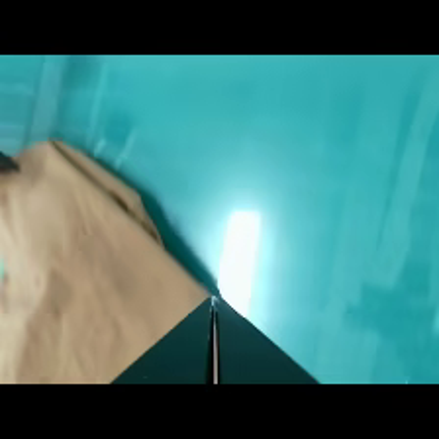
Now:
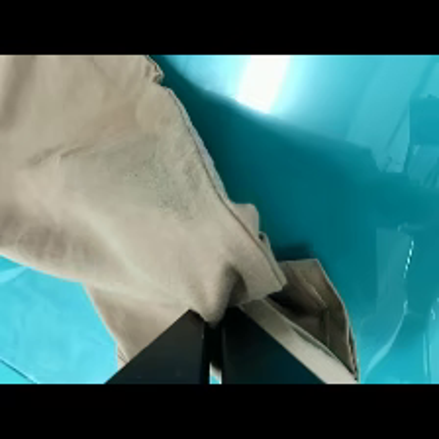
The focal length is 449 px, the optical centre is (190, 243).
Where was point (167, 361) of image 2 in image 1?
on the gripper
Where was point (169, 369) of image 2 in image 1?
on the gripper
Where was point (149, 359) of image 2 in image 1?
on the gripper
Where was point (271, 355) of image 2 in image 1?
on the gripper
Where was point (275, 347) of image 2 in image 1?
on the gripper
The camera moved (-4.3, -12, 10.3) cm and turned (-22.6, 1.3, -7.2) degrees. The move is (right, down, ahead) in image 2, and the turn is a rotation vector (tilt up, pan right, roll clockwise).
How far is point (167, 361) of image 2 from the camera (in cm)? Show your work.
In image 1: it moves with the camera, so can't triangulate
Estimated depth ≈ 11.4 cm
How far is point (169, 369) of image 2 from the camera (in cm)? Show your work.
In image 1: it moves with the camera, so can't triangulate
Estimated depth ≈ 11.0 cm
